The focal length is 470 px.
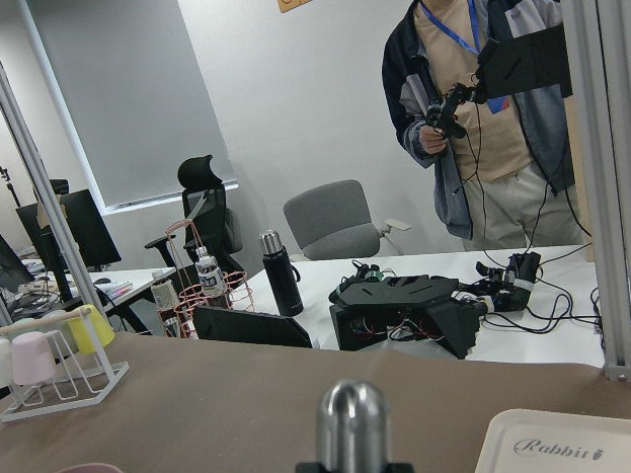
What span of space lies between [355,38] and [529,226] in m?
1.466

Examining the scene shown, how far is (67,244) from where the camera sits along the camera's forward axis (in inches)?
46.09

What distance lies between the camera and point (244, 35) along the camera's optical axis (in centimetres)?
277.5

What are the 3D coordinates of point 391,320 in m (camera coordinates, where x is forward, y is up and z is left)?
(1.033, -0.185, -0.167)

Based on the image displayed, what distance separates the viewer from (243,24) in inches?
108.21

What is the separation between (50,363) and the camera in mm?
915

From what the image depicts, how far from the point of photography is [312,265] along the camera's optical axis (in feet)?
5.463

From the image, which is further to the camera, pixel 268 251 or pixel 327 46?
pixel 327 46

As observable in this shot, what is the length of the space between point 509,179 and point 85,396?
1.286m

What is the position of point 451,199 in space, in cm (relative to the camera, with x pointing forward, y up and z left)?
(158.7, 12.7, -46.0)

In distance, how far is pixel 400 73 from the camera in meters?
1.543

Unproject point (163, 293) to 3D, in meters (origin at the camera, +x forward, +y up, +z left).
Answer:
(1.292, -0.157, 0.419)

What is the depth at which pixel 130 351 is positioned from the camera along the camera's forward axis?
1117 millimetres

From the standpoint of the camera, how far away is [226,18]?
2.791 meters

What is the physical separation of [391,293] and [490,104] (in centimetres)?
76.5

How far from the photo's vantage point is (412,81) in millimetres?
1511

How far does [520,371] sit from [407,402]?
0.163 meters

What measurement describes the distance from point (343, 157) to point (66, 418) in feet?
7.017

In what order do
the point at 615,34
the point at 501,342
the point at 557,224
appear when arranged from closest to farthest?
the point at 615,34 → the point at 501,342 → the point at 557,224

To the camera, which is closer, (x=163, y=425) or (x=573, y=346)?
(x=163, y=425)

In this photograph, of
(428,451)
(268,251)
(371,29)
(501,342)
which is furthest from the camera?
(371,29)

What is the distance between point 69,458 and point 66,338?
0.284m

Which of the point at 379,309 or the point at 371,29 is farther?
the point at 371,29
